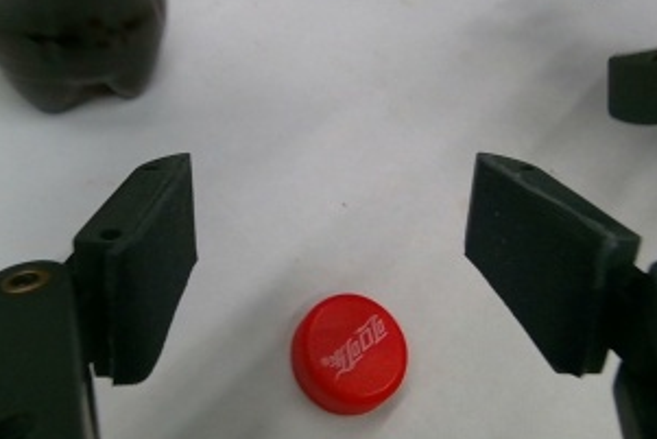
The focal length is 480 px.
1. If rows were numbered upward starting from the bottom edge, which of the white worktop at (363, 86) or the red bottle cap at (348, 352) would be in a lower-numbered row?
the red bottle cap
2. If a radar at the camera scanned the scene, which of the white worktop at (363, 86) or the red bottle cap at (348, 352) would give the longer echo delay?
the white worktop
